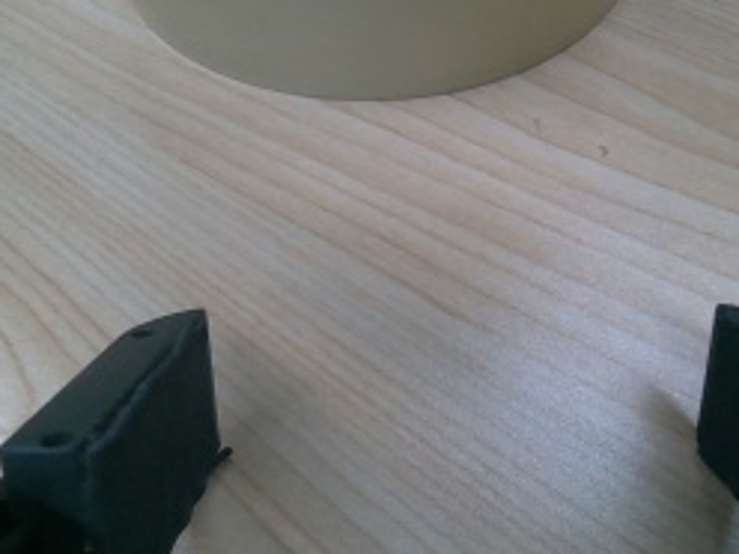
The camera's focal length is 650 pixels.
**How far would I have to move to get from the surface at (58, 308) to the surface at (96, 162) in a straight line? Report lengths in m.**
0.034 m

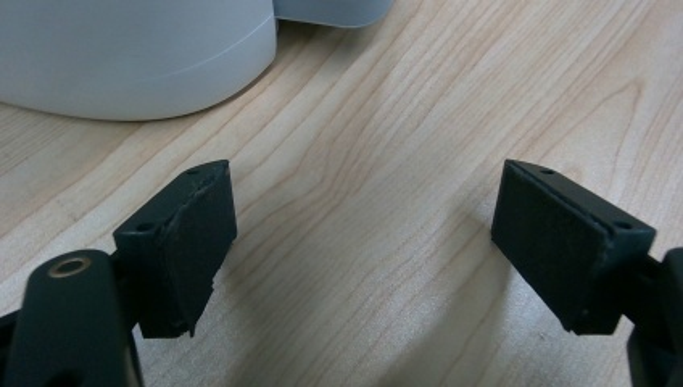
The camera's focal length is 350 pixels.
**How far would I have to move to get from the surface at (42, 116) to the surface at (99, 131) in a straight line? Report lengths in m.**
0.022 m

